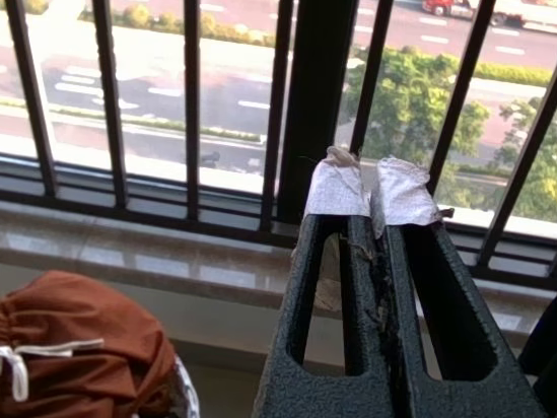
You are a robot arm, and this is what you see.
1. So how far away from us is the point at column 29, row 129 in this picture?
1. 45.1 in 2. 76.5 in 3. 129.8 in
1
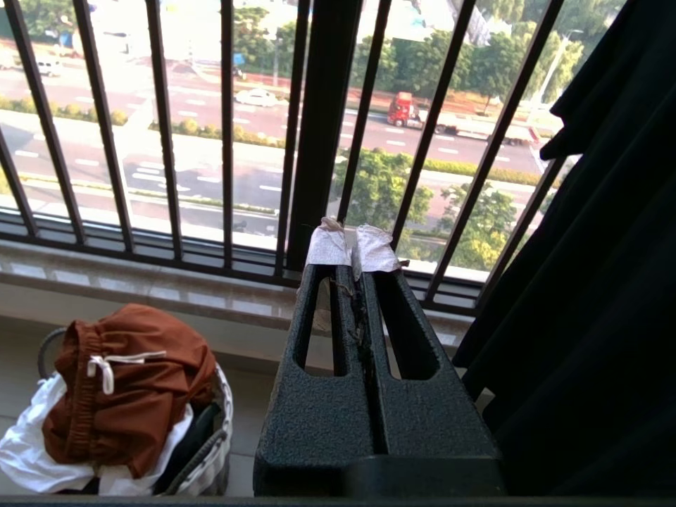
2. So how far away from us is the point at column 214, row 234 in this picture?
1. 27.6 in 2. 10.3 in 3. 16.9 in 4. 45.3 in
4
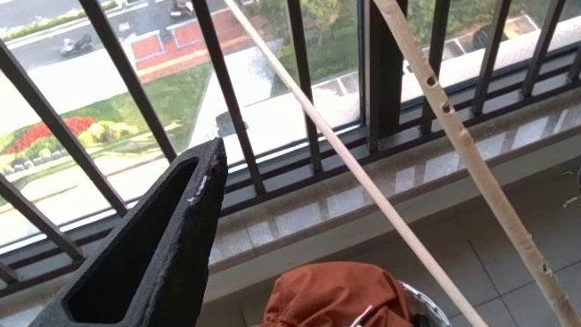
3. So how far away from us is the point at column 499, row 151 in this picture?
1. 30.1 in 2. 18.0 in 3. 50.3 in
3
